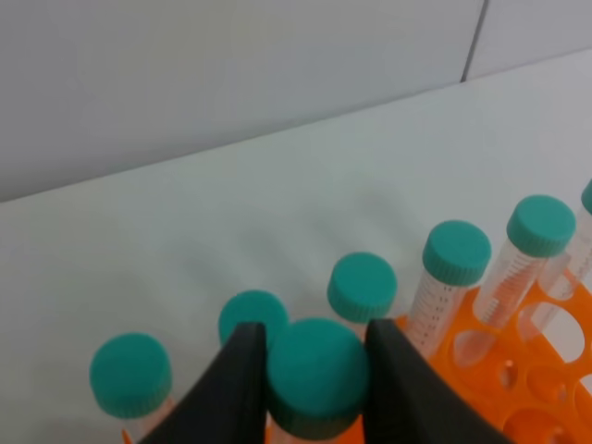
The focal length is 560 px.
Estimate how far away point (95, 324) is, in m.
0.288
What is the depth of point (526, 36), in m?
0.459
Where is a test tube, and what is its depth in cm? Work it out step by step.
Location: (318, 374)
Edges: (269, 379), (368, 379)
Size in pixels = 368 − 269 = 99 px
Physical size ≈ 1.8 cm
Depth = focal length × physical size / size in pixels = 560 × 1.8 / 99 = 10.2 cm
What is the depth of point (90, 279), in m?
0.308
